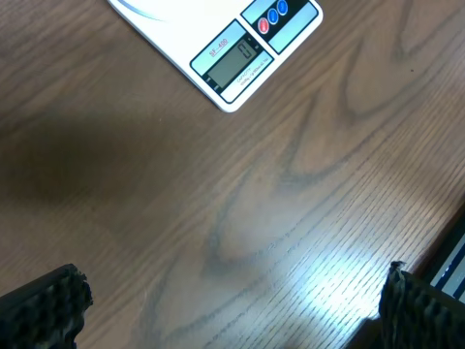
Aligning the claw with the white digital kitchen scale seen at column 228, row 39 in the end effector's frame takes 1.0 centimeters to the left and 5.6 centimeters up.
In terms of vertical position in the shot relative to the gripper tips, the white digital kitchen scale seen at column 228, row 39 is further up.
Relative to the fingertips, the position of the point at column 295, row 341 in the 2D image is lower.
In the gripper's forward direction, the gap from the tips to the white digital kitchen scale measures 26.1 centimeters.
